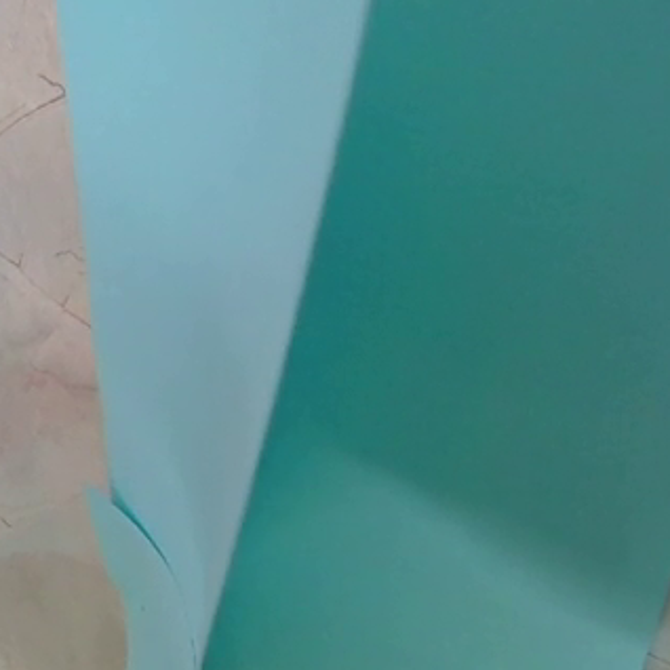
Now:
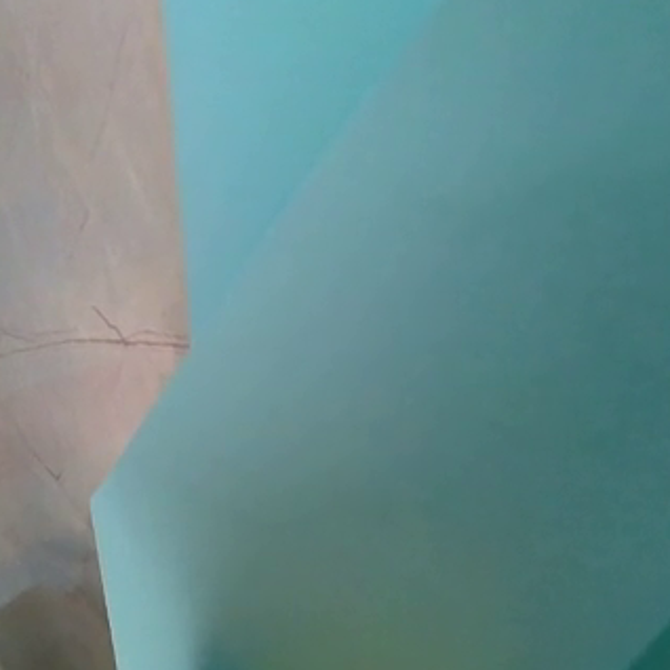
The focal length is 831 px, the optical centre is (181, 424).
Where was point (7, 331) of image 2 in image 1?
out of view
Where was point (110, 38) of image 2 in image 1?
out of view
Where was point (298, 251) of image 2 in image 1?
out of view
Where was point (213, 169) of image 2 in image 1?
out of view
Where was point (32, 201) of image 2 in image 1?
out of view
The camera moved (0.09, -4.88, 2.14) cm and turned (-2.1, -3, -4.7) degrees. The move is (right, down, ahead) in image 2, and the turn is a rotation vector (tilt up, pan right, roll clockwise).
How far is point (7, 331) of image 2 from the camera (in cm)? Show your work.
Match in image 1: out of view, so can't triangulate
Estimated depth ≈ 14.3 cm
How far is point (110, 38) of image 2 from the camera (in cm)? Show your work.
Match in image 1: out of view, so can't triangulate
Estimated depth ≈ 9.6 cm
